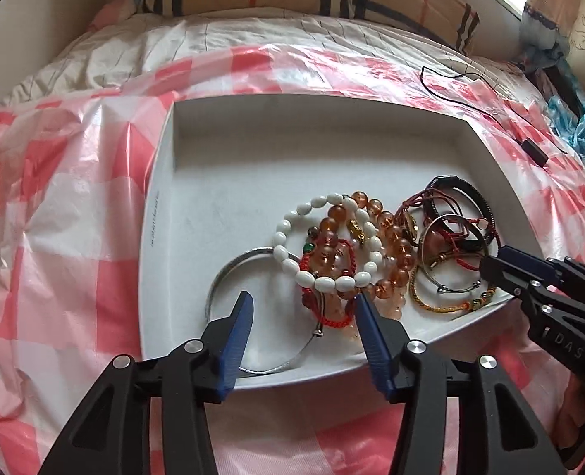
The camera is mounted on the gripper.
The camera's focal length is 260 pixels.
**Question:** Which is the more faraway one, point <325, 324> or point <352, 363>?
**Answer:** Point <325, 324>

**Question:** distance camera point <304, 150>
**Answer:** 19.5 cm

**Question:** Please give distance of the white tray seen at <221, 163> from point <127, 234>.
**Answer:** 8.4 cm

